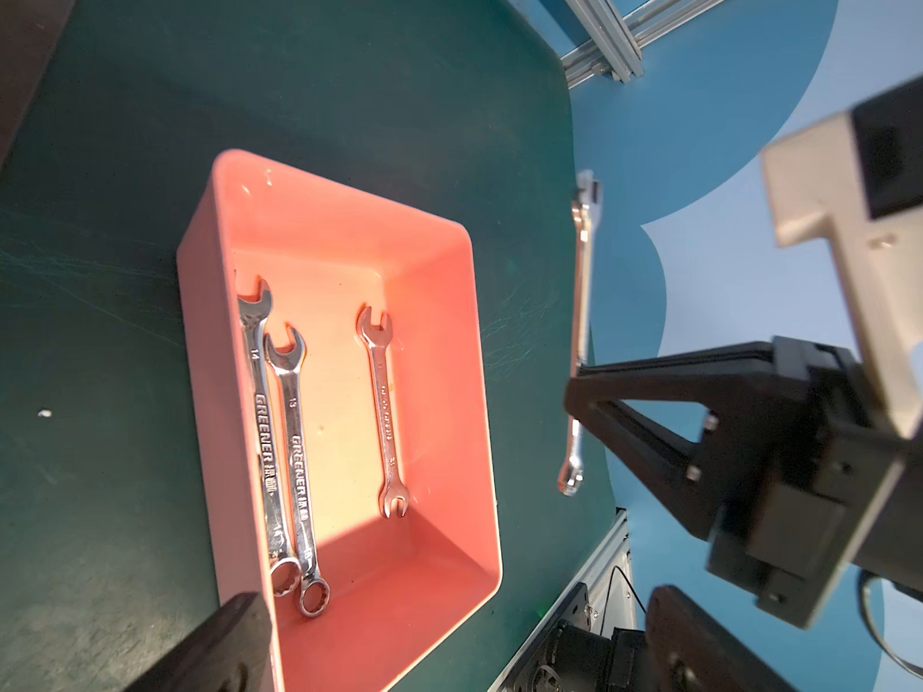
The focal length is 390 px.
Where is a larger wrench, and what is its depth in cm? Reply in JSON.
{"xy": [253, 309], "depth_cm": 22.2}
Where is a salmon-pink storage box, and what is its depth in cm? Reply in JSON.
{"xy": [341, 249], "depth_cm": 25.7}
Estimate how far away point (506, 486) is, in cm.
41.8
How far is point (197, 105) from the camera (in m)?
0.211
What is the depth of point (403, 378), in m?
0.307
